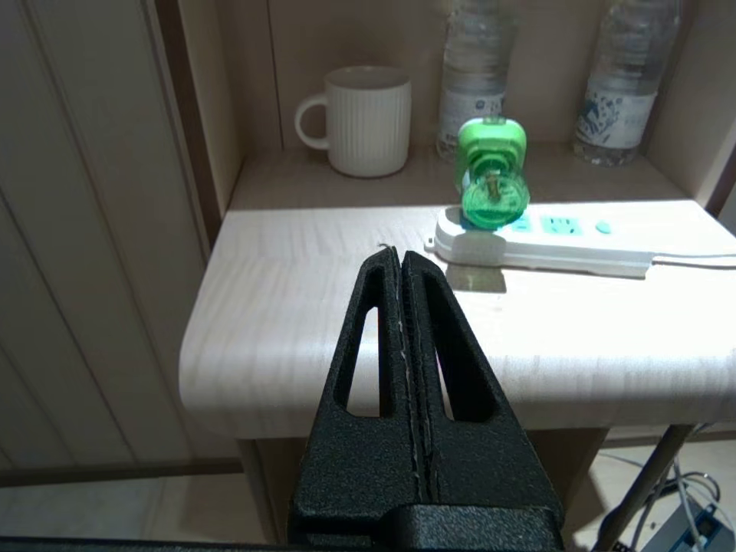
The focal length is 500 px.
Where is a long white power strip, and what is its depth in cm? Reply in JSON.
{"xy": [598, 238], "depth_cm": 38.9}
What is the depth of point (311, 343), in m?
0.350
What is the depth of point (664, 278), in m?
0.397
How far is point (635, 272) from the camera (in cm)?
39.1
